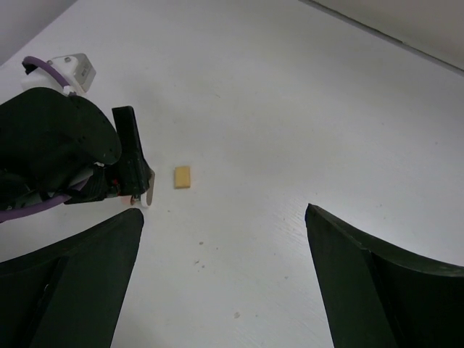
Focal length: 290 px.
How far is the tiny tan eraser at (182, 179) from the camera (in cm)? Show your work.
Physical size ≈ 3.4 cm
Endpoints: (182, 166), (182, 188)
Size in pixels = 188 − 166 = 22 px
Distance from the camera = focal length × physical size / size in pixels = 290 × 3.4 / 22 = 44.8 cm
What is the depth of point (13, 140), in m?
0.173
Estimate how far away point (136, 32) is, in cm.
55.9
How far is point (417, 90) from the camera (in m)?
0.484
